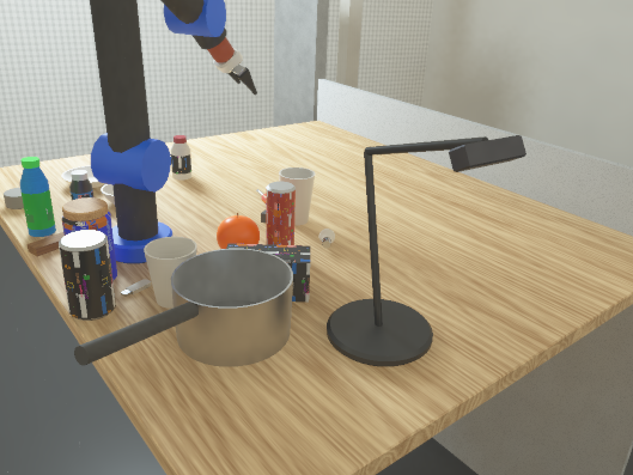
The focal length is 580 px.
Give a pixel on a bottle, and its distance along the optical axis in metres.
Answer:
(181, 158), 1.407 metres

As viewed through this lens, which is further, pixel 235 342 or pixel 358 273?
pixel 358 273

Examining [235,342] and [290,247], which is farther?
[290,247]

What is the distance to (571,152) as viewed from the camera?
4.247 ft

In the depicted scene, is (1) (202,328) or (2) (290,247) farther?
(2) (290,247)

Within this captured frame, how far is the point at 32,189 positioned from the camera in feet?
3.553

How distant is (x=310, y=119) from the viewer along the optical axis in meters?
2.677

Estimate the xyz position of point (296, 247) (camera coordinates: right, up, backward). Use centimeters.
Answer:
(-3.4, -1.6, -96.3)

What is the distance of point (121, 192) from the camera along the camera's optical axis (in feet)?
3.308

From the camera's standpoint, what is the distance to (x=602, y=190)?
125.8 cm

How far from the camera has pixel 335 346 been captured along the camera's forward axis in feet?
2.713

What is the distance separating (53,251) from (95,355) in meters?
0.519

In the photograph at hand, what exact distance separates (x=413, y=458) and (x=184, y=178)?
3.740ft

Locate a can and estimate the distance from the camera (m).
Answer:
[280, 213], 1.042 m

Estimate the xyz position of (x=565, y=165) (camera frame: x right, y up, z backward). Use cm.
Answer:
(57.8, 16.6, -131.4)

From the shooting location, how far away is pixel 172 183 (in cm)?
140.6

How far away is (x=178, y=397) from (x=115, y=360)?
12.2 centimetres

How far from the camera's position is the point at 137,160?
37.96 inches

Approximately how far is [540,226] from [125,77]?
0.894 m

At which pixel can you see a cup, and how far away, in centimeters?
[300, 190], 117.4 centimeters
